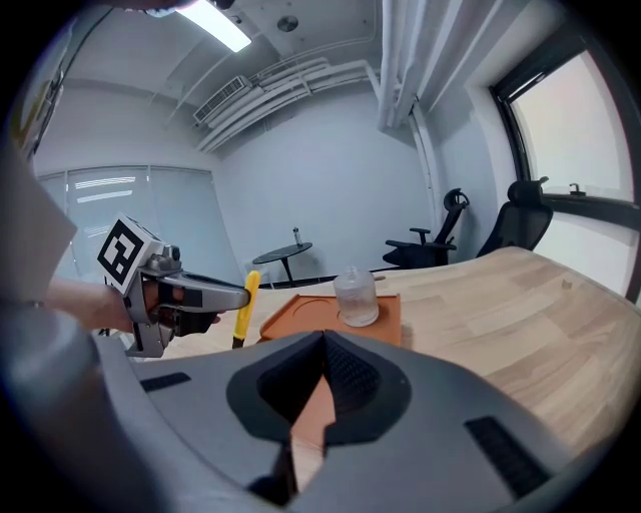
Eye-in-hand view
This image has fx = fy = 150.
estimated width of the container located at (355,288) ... 0.059 meters
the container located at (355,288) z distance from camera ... 0.216 meters
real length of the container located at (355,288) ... 0.099 meters
